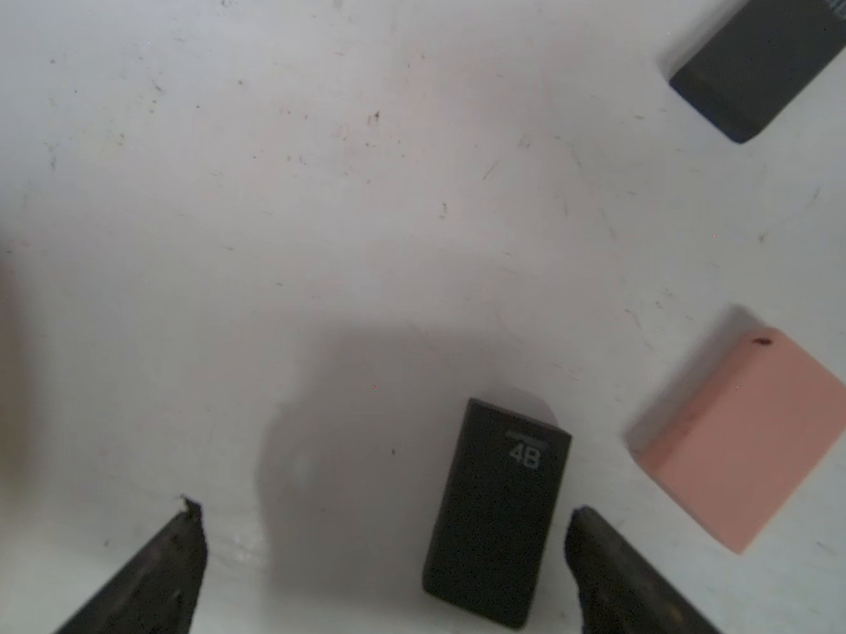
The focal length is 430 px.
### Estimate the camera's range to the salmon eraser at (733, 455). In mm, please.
The salmon eraser at (733, 455) sits about 99 millimetres away.

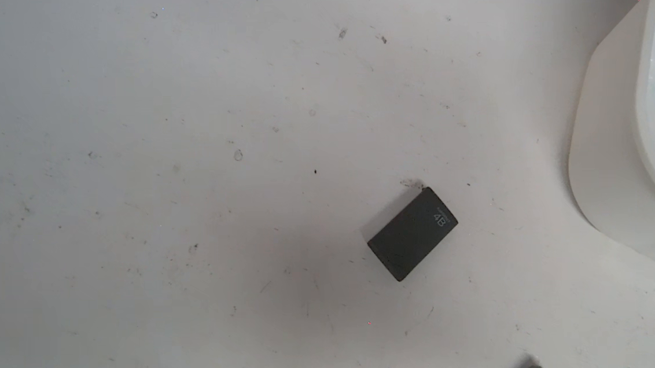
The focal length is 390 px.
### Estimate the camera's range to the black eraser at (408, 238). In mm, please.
The black eraser at (408, 238) sits about 199 millimetres away.

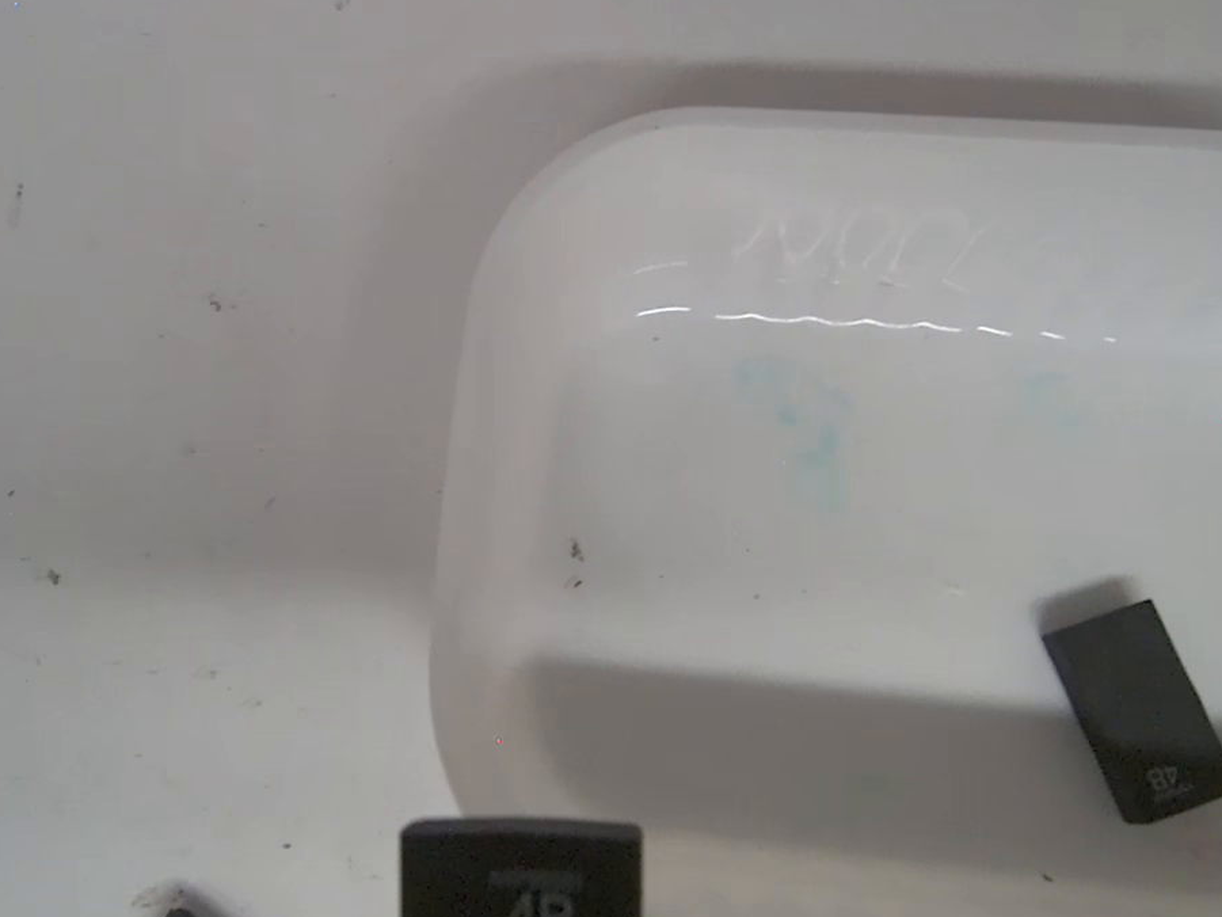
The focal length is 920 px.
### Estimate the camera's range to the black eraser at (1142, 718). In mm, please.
The black eraser at (1142, 718) sits about 215 millimetres away.

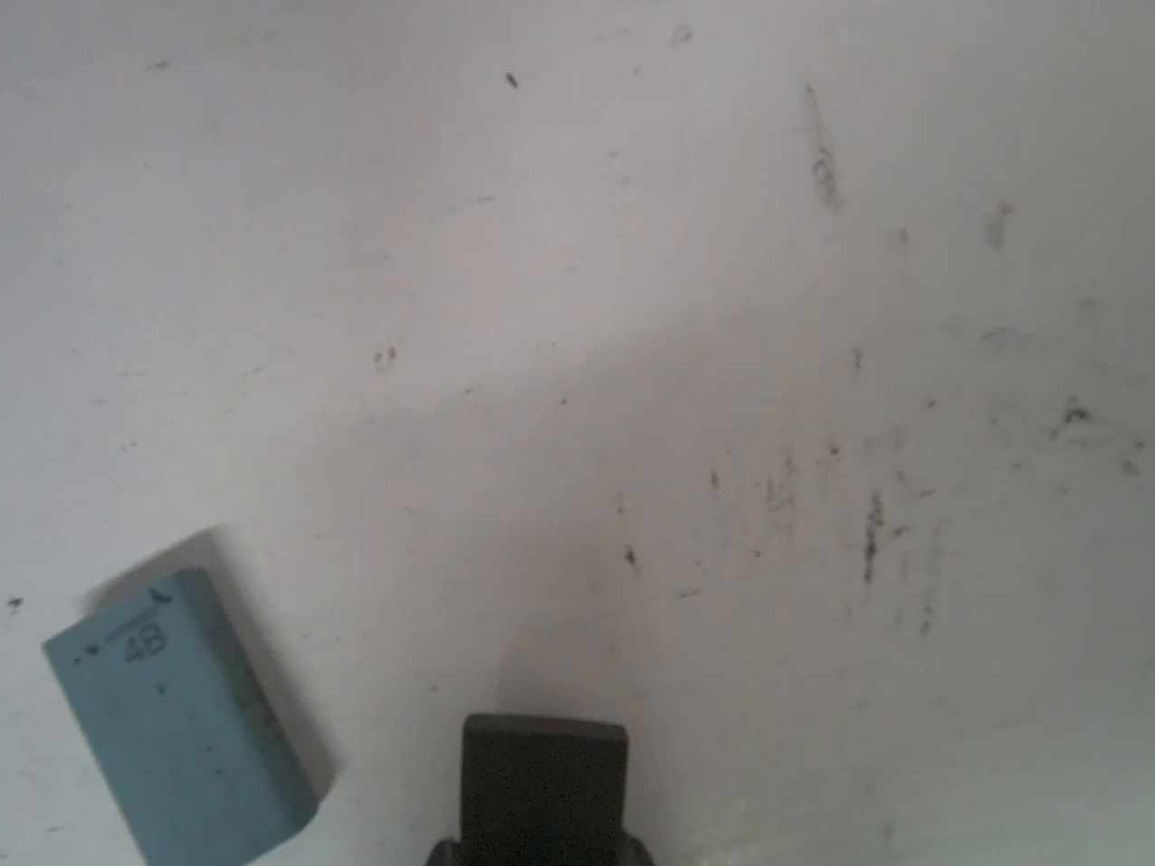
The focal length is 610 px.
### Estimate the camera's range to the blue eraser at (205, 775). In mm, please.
The blue eraser at (205, 775) sits about 96 millimetres away.

